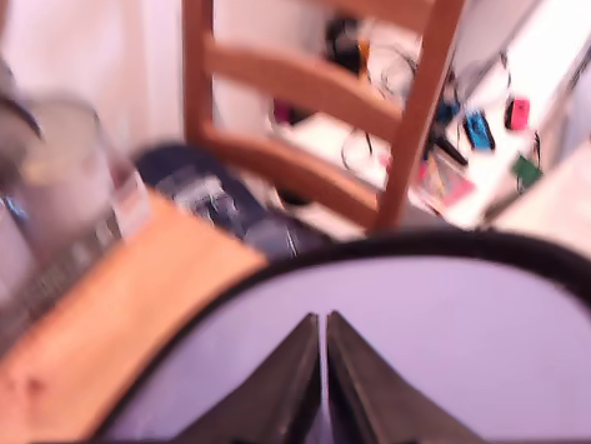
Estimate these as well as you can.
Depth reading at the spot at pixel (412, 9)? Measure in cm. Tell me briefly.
Roughly 51.8 cm.
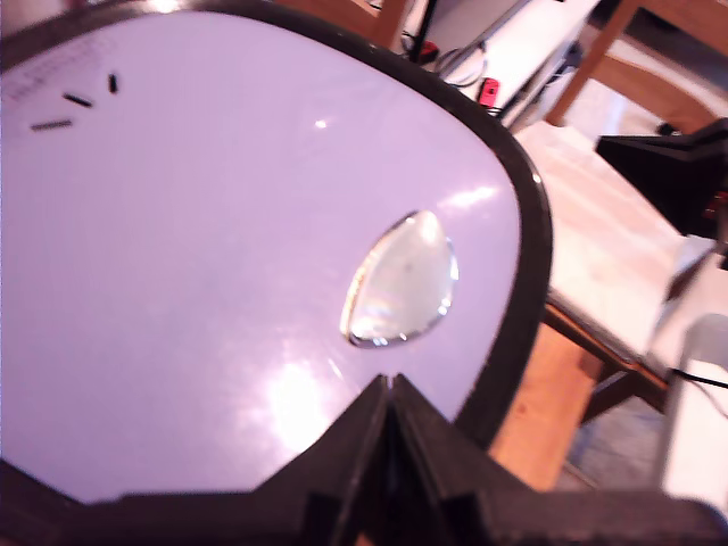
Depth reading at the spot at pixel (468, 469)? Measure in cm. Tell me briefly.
Roughly 8.5 cm.
